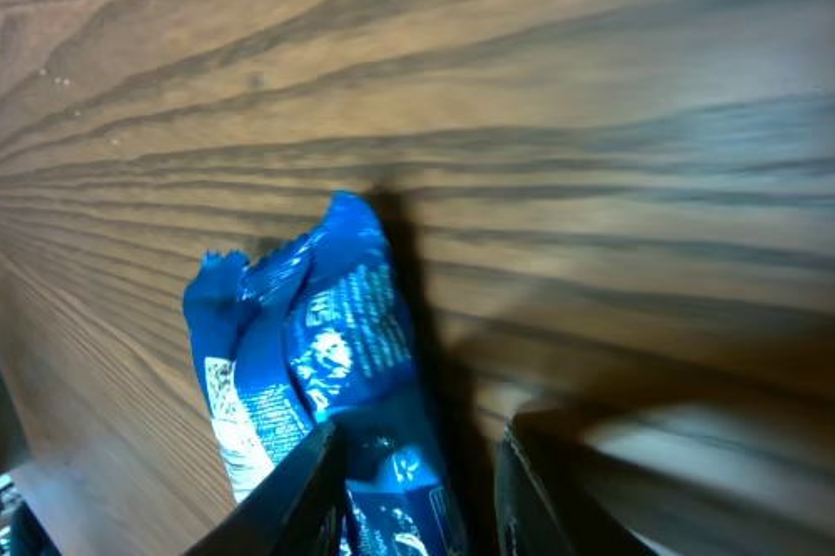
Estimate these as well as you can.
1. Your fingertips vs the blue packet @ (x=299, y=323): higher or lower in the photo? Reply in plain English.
The fingertips are lower in the photo.
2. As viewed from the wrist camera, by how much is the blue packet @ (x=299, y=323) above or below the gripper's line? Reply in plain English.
Around 2.4 centimetres up, I think.
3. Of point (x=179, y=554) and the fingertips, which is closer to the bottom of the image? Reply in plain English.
Point (x=179, y=554) is closer to the bottom edge than the fingertips.
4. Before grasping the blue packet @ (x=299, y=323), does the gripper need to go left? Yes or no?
Yes.
